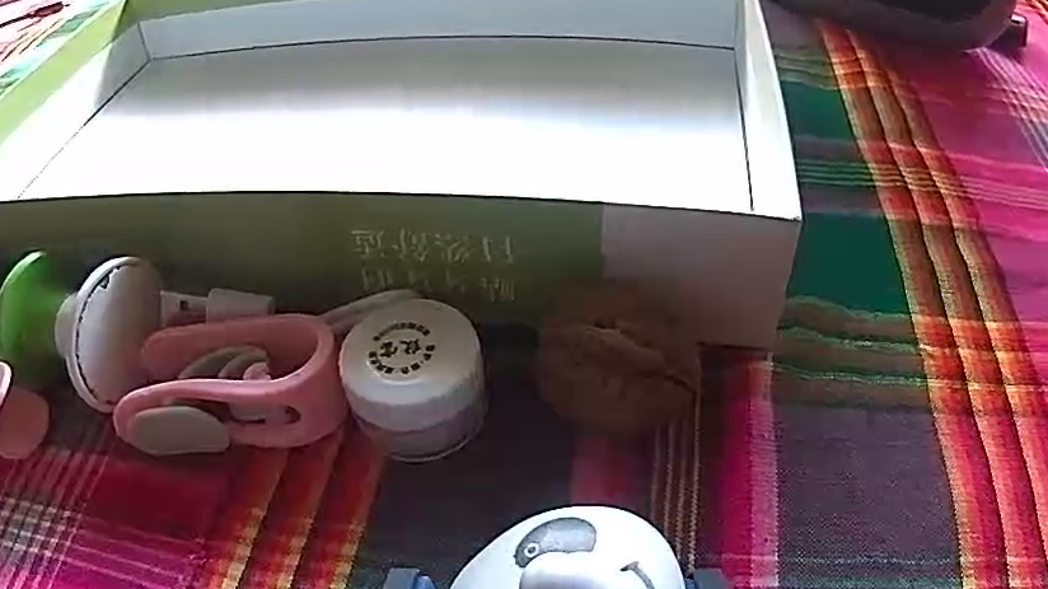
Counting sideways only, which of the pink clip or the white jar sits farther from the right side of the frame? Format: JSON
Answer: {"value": "the pink clip"}
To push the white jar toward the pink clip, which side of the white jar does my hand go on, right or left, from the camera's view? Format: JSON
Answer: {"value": "right"}
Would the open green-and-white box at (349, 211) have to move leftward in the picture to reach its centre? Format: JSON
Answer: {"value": "no"}
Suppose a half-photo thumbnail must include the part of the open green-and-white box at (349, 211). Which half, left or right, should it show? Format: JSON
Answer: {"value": "left"}
